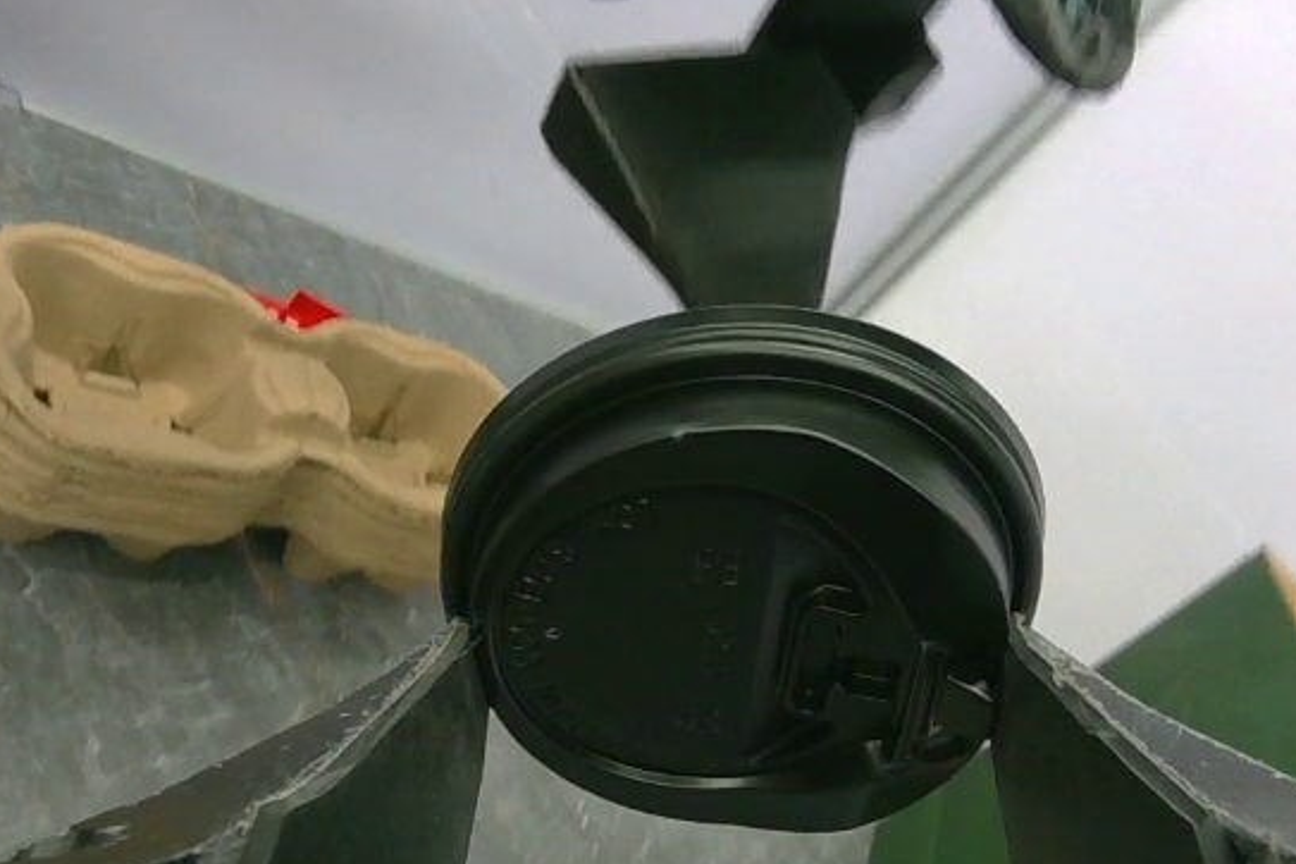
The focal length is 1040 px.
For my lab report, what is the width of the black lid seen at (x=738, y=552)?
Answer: Approximately 8.0 centimetres.
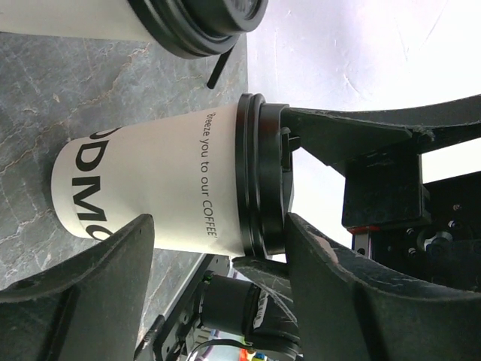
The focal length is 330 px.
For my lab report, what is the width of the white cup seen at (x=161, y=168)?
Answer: Approximately 6.9 centimetres.
